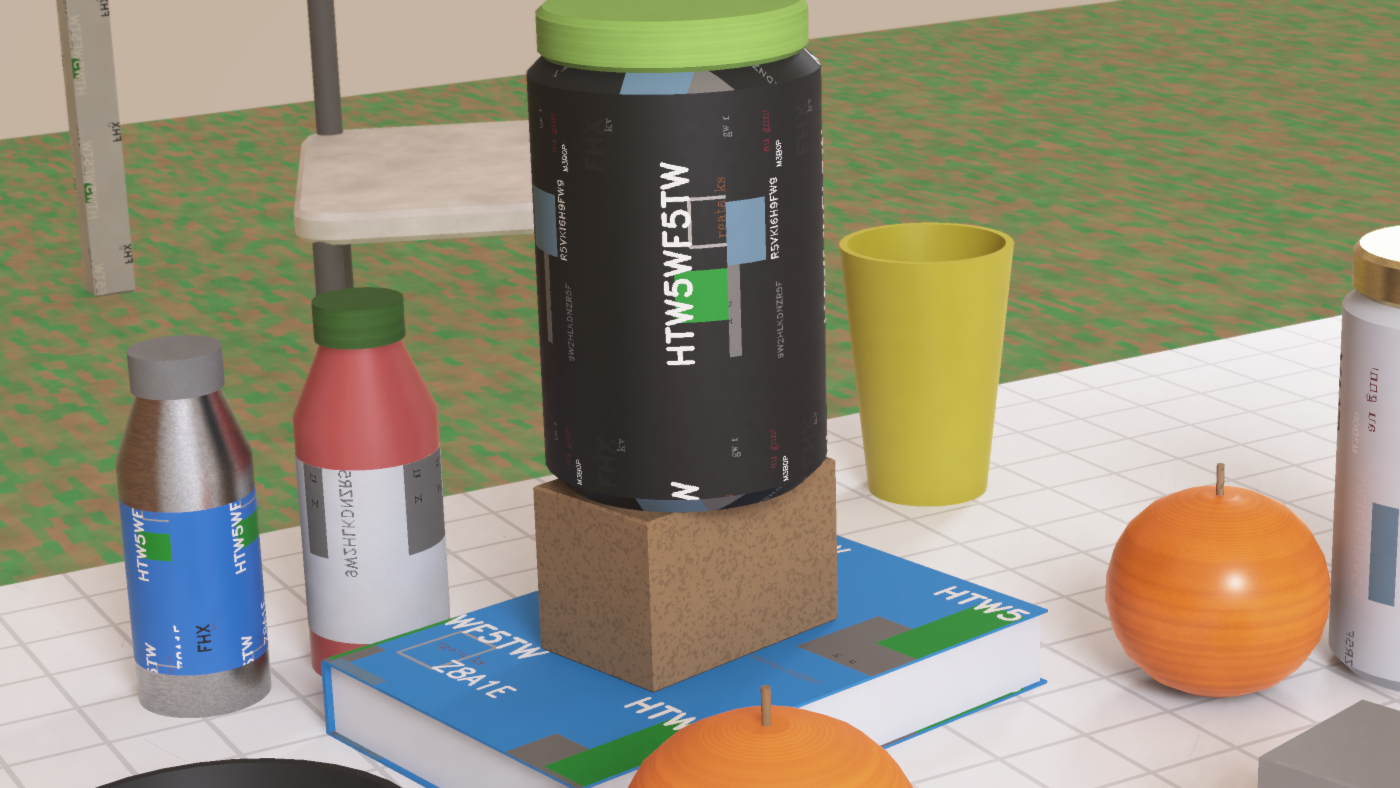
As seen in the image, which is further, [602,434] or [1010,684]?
[1010,684]

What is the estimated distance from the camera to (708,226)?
0.771 metres

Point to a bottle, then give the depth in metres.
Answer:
(190, 535), 0.849 metres

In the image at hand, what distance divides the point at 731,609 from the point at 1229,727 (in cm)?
16.1

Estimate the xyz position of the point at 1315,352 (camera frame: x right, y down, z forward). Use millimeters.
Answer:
(285, -19, 1232)

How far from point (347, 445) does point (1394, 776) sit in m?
0.353

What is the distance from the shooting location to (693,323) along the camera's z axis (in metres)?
0.778

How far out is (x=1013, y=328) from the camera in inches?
147.04

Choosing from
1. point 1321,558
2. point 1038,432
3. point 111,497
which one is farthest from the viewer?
point 111,497

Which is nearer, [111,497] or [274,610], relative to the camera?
[274,610]

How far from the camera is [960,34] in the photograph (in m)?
6.148

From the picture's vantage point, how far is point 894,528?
1.020m

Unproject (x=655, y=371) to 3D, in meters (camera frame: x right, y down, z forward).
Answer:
(-0.013, -0.007, 0.783)

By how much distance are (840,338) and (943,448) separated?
268.2cm

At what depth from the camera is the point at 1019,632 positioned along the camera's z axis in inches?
33.91

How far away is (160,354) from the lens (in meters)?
0.846

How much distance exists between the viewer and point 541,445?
3288mm

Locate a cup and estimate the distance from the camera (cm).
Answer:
[927, 355], 101.9 cm

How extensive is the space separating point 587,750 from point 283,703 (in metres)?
0.148
